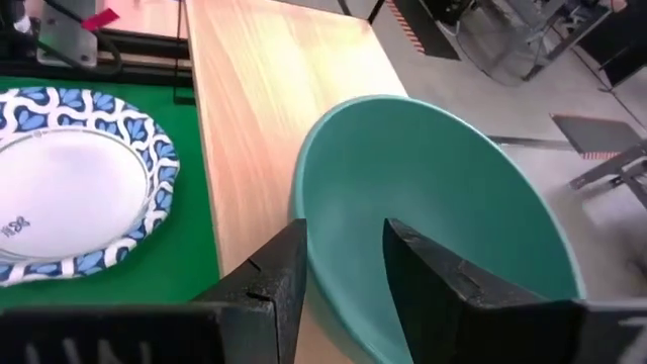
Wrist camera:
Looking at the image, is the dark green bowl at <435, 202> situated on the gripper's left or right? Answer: right
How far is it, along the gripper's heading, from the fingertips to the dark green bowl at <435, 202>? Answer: 87 mm
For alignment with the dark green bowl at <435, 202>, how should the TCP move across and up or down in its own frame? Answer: right: 59 mm, then down: 26 mm
